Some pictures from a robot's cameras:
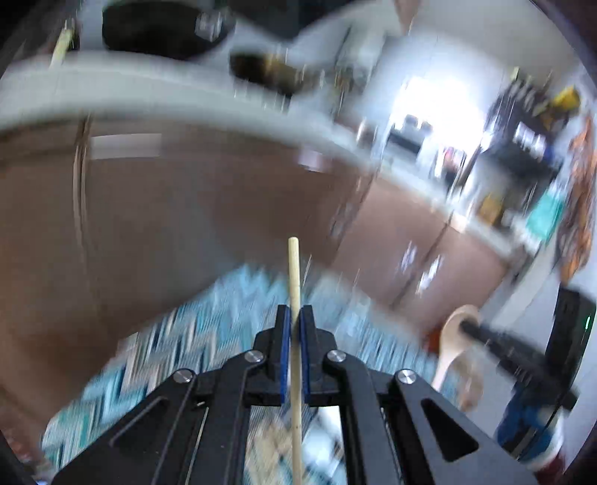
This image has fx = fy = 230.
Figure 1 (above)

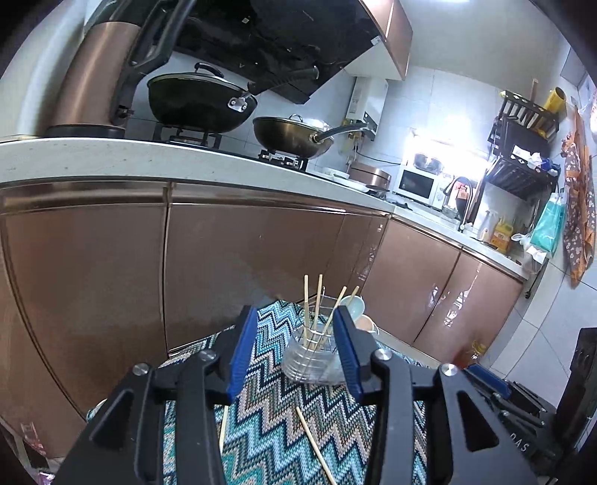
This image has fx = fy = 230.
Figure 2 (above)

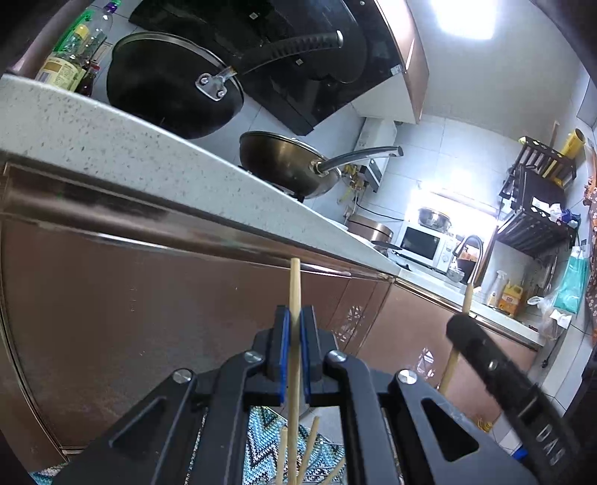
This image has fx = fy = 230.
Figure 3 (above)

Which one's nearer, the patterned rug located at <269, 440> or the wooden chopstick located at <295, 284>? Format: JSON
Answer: {"value": "wooden chopstick"}
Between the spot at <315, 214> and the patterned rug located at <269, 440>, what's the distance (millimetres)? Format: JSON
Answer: {"value_mm": 350}
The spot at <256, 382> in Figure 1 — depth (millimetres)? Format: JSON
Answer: {"value_mm": 68}
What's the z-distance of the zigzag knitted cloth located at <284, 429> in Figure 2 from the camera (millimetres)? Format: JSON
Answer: {"value_mm": 271}
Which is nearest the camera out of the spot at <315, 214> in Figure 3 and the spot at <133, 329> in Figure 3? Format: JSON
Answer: {"value": "spot at <133, 329> in Figure 3"}
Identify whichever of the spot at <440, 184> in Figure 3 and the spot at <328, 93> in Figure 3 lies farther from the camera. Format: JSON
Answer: {"value": "spot at <440, 184> in Figure 3"}
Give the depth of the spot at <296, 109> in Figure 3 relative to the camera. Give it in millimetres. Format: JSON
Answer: {"value_mm": 806}
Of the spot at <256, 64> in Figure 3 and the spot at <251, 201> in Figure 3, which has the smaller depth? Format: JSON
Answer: {"value": "spot at <251, 201> in Figure 3"}
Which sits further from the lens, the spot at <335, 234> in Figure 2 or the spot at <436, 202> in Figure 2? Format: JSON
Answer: {"value": "spot at <436, 202> in Figure 2"}
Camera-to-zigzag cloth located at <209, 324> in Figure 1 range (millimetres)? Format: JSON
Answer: {"value_mm": 349}
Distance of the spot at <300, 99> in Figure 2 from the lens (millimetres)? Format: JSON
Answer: {"value_mm": 1006}
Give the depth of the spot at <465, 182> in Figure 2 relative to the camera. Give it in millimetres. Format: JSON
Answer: {"value_mm": 1237}
